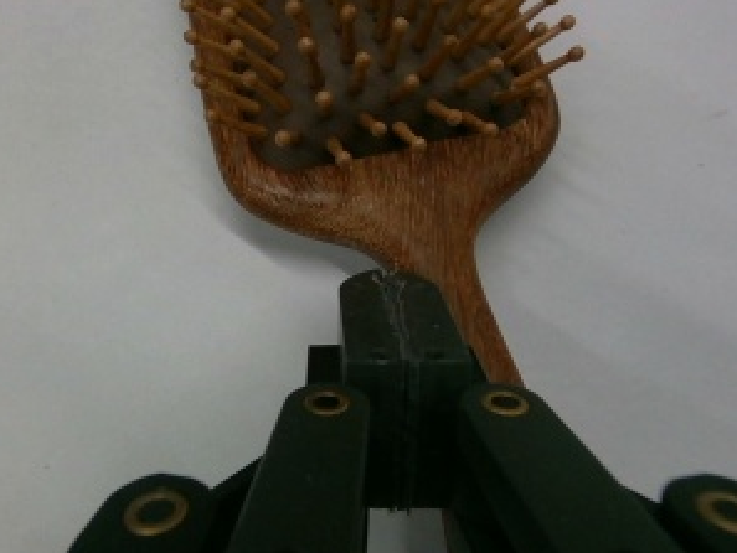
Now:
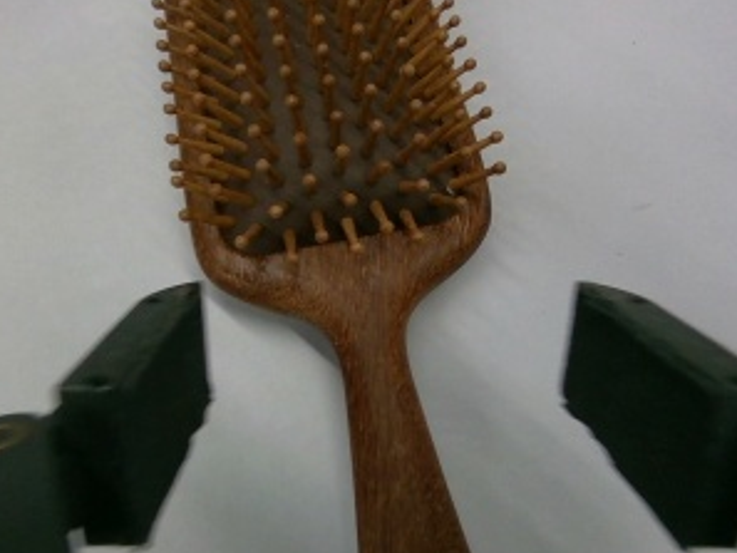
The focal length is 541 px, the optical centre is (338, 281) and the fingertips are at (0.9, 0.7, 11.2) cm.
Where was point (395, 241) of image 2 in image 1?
[455, 149]
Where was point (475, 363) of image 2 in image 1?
[552, 290]
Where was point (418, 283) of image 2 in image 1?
[485, 195]
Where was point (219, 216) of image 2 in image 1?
[249, 124]
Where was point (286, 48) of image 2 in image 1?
out of view
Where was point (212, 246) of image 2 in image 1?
[241, 162]
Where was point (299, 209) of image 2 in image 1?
[342, 114]
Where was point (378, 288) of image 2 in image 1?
[440, 201]
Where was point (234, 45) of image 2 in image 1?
out of view
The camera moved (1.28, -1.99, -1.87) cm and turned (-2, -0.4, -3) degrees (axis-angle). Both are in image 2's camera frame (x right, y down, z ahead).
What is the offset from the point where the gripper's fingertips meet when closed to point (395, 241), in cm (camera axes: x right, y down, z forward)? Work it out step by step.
Match in image 1: (455, 149)
Lens distortion: small
With the camera's turn undone = (455, 149) rotated by (2, 0.4, 3) degrees = (467, 135)
Shift in y = 135 - 241 = -106 px
Pixels from centre = 135 - 281 = -146 px
Depth = (focal length · move down - pixels from centre · move ahead) / shift = (541 · (-1.99) - (-146) · (-1.87)) / (-106) = (-1076.59 - 273.02) / (-106) = -1349.61 / (-106) = 12.7 cm
Right of the camera = (x - centre x) · depth / focal length = (395 - 338) · 12.7 / 541 = 1.3 cm
Down from the camera = (y - centre y) · depth / focal length = (241 - 281) · 12.7 / 541 = -0.9 cm
Offset = (right, down, depth) - fingertips = (1.3, -0.9, 12.7) - (0.9, 0.7, 11.2) = (0.4, -1.6, 1.5) cm
Between the fingers? no
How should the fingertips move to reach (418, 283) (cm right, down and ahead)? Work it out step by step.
Match in image 1: (485, 195)
Lens distortion: small
With the camera's turn undone = (485, 195) rotated by (2, 0.4, 3) degrees = (495, 183)
Shift in y = 183 - 283 = -100 px
Pixels from centre = 183 - 281 = -98 px
Depth = (focal length · move down - pixels from centre · move ahead) / shift = (541 · (-1.99) - (-98) · (-1.87)) / (-100) = (-1076.59 - 183.26) / (-100) = -1259.85 / (-100) = 12.6 cm
Right of the camera = (x - centre x) · depth / focal length = (418 - 338) · 12.6 / 541 = 1.9 cm
Down from the camera = (y - centre y) · depth / focal length = (283 - 281) · 12.6 / 541 = 0.0 cm
Offset = (right, down, depth) - fingertips = (1.9, 0.0, 12.6) - (0.9, 0.7, 11.2) = (1.0, -0.7, 1.4) cm
Between the fingers? maybe
